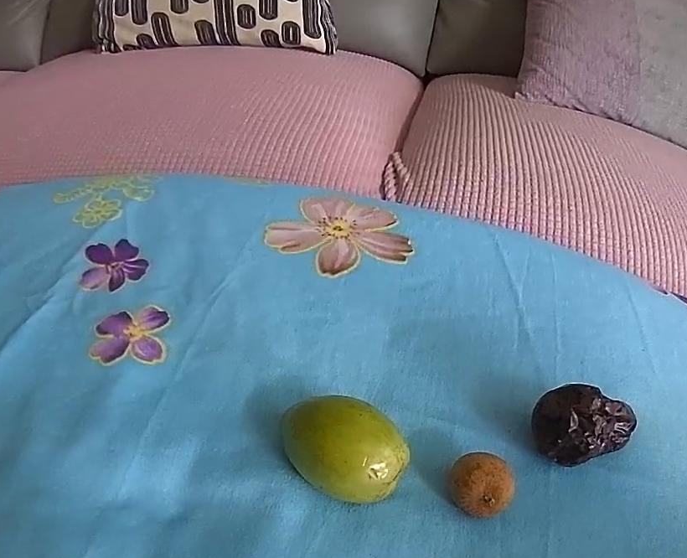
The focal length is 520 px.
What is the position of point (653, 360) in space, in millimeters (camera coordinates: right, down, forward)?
(185, 36, 266)

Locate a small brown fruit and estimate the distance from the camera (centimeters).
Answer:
(482, 484), 17.7 centimeters

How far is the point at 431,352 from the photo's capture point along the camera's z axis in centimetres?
24.9

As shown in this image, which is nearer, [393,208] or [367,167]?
[393,208]

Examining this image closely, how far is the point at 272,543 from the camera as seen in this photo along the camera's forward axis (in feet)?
0.541

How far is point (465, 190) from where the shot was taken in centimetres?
43.0

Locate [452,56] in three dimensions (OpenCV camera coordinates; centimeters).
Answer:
(19.0, -39.7, 82.9)

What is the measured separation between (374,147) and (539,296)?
0.280 metres

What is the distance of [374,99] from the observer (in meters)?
0.638

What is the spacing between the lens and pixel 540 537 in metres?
0.177

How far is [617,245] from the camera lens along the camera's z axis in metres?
0.383

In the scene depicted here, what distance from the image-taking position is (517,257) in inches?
12.59

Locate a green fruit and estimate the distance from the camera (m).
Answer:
(346, 448), 0.175 m

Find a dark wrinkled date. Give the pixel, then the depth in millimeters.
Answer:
(582,426), 191 millimeters

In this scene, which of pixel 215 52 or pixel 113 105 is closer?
pixel 113 105

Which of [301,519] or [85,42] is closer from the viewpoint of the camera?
[301,519]

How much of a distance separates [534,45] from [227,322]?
0.636 m

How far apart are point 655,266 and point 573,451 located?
25.5 cm

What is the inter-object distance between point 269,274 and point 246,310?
31 millimetres

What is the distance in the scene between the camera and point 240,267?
284 millimetres
